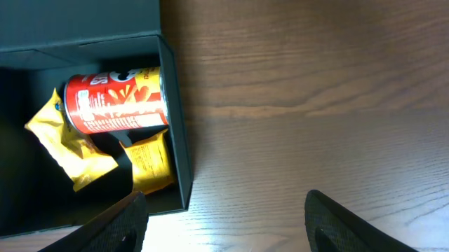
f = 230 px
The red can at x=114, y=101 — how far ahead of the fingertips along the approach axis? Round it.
Approximately 6 inches
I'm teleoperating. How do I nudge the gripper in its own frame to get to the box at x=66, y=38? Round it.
6 inches to the left, 2 inches up, 6 inches forward
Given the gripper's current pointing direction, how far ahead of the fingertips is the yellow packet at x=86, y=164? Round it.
Approximately 6 inches
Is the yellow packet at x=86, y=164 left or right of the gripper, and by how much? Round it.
6 inches to the left
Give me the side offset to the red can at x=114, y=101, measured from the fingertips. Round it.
4 inches to the left
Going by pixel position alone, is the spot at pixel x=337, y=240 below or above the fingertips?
Below
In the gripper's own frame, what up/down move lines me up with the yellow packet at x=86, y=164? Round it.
3 inches down
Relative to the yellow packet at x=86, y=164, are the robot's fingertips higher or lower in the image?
Lower
